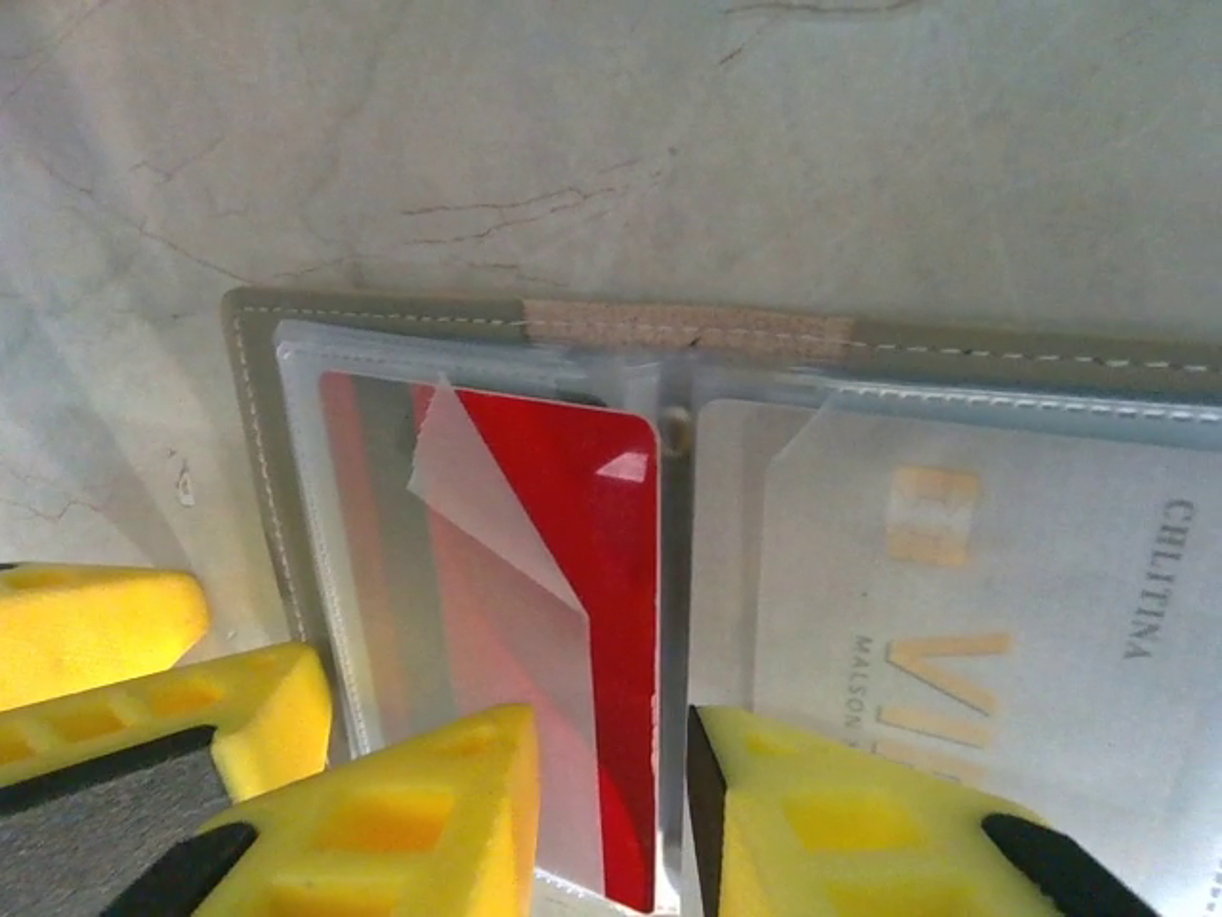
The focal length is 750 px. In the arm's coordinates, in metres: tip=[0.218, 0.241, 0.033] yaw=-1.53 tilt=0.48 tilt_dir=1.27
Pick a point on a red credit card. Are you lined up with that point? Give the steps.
Red credit card: at (575, 575)
Spot straight below the gripper: (661, 679)
Gap right in the image: about -0.012 m
Gap up in the image: about 0.014 m
Image right, in the arm's axes = (cos(yaw), sin(yaw)) = (cos(-1.53), sin(-1.53)) = (0.041, -0.999)
Image up, in the arm's axes = (-sin(yaw), cos(yaw)) = (0.999, 0.041)
Move = gap right * image right + gap up * image up = -0.012 * (0.041, -0.999) + 0.014 * (0.999, 0.041) = (0.013, 0.013) m
New position = tip + move = (0.218, 0.241) + (0.013, 0.013) = (0.231, 0.254) m
Distance to move = sqrt(0.013^2 + 0.013^2) = 0.018 m
Lined up (within 0.02 m)? 0.018 < 0.02, so yes
